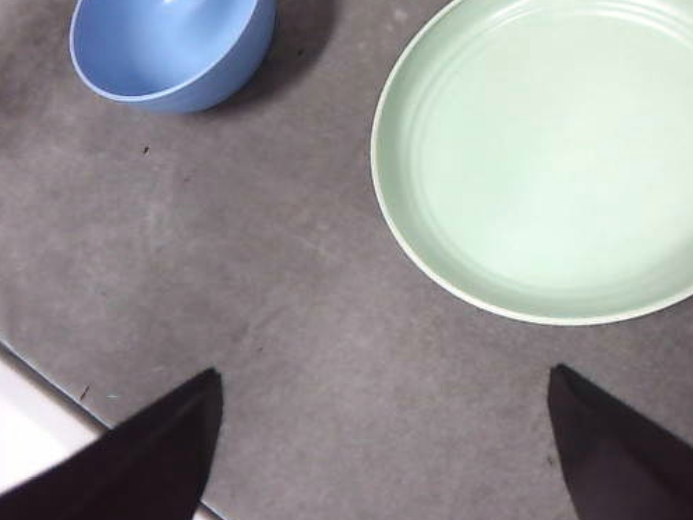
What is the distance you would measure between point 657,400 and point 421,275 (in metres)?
0.126

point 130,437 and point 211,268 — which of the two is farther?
point 211,268

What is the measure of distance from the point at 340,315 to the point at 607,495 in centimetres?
24.9

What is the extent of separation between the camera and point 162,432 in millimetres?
98

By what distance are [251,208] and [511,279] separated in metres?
0.161

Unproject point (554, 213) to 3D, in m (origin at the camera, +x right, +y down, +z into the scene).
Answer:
(0.105, -0.023, 0.313)

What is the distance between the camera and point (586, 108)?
12.73 inches

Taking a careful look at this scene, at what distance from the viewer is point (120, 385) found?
14.78 inches

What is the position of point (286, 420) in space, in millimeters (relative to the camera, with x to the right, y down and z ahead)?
(-31, 83, 334)

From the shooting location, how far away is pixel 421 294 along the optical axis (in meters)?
0.328

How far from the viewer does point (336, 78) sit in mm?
389

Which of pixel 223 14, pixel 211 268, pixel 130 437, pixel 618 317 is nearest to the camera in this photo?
pixel 130 437

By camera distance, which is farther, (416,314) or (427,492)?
(416,314)

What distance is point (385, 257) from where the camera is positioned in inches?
13.47

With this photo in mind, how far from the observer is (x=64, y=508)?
79 millimetres

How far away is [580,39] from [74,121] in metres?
0.343

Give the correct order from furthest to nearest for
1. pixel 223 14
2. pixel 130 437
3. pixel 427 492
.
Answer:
1. pixel 223 14
2. pixel 427 492
3. pixel 130 437

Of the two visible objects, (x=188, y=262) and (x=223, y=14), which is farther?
(x=223, y=14)

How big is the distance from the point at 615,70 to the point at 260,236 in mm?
217

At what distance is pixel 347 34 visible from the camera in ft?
1.300

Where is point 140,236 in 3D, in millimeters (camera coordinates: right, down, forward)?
(-129, -15, 404)

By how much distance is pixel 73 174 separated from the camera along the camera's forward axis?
1.445 ft

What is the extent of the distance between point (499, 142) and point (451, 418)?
0.486ft
